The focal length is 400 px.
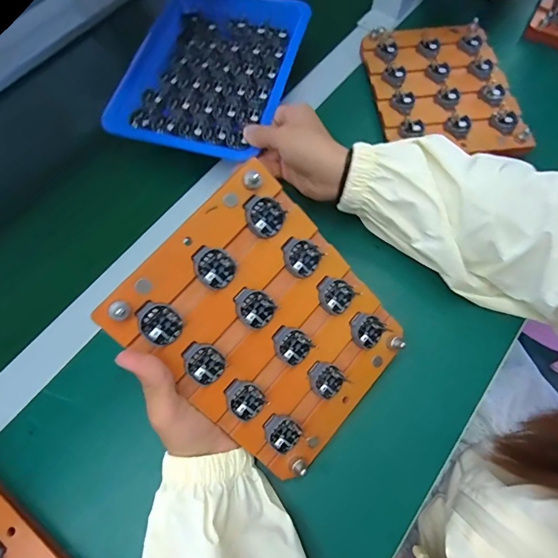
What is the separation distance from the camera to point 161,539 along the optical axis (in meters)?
0.24

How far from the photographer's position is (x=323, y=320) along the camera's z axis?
0.979 ft

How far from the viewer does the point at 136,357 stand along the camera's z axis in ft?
0.78

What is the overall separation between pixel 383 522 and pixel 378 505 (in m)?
0.01

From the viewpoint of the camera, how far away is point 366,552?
28.4cm

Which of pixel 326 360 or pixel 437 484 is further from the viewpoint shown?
pixel 437 484

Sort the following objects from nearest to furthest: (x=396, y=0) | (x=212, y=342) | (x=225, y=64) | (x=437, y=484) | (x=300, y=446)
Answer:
(x=212, y=342)
(x=300, y=446)
(x=437, y=484)
(x=225, y=64)
(x=396, y=0)

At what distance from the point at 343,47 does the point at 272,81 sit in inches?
6.24

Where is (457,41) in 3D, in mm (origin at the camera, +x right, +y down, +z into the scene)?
(212, -282, 479)

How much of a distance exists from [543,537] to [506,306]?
197mm

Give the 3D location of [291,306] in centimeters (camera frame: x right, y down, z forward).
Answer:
(0.9, 2.1, 29.1)

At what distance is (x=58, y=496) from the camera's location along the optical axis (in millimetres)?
306

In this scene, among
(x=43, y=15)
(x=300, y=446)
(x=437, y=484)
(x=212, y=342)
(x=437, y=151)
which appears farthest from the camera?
(x=43, y=15)

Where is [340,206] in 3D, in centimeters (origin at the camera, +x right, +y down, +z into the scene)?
(5.6, -6.7, 36.6)

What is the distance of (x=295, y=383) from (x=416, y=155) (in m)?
0.21

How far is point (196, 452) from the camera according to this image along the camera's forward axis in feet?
0.86

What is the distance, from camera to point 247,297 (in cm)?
27.5

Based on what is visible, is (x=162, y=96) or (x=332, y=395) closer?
(x=332, y=395)

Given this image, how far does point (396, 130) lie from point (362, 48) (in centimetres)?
13.8

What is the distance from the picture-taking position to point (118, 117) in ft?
1.35

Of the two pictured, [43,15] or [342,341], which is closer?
[342,341]

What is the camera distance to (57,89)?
1.25 m

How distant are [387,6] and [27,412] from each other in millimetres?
605
